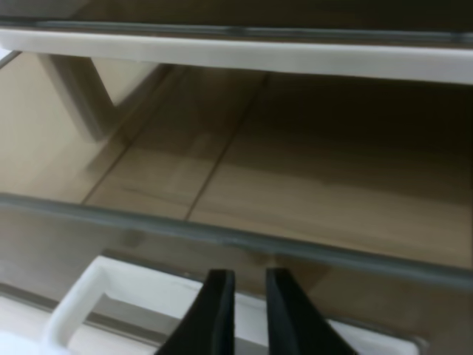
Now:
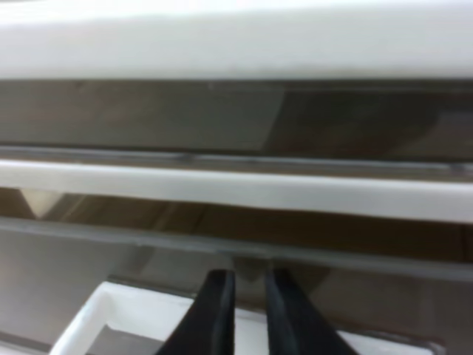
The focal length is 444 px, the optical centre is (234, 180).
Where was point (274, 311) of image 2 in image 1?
on the gripper
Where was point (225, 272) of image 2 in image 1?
on the gripper
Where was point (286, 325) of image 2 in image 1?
on the gripper
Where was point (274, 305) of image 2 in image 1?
on the gripper
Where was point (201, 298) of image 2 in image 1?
on the gripper
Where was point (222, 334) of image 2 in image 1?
on the gripper
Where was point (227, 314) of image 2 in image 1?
on the gripper
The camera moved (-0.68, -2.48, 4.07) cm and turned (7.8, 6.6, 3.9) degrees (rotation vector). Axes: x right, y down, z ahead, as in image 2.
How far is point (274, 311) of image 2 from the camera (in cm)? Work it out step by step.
Match in image 1: it moves with the camera, so can't triangulate
Depth ≈ 9.8 cm
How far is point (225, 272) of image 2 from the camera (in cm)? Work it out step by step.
Match in image 1: it moves with the camera, so can't triangulate
Depth ≈ 11.4 cm
